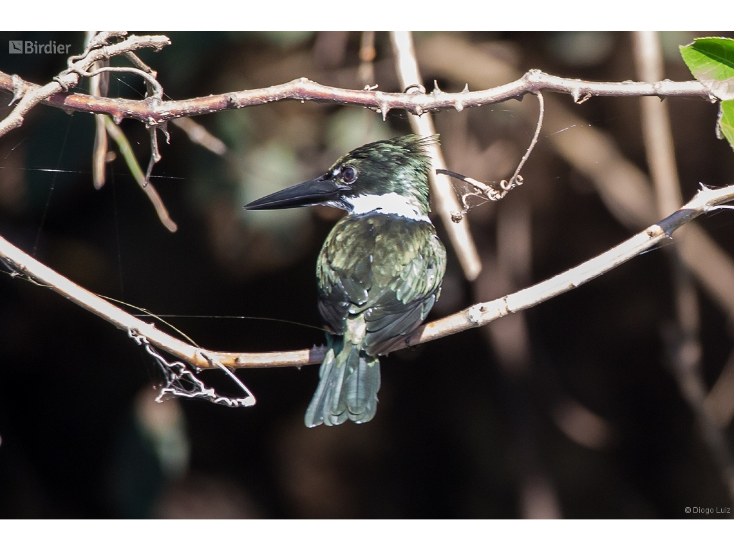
- the thin twig at x=435, y=152 camera range: 0.742 m.
- viewer distance to the green kingfisher at x=370, y=267: 0.708 m.
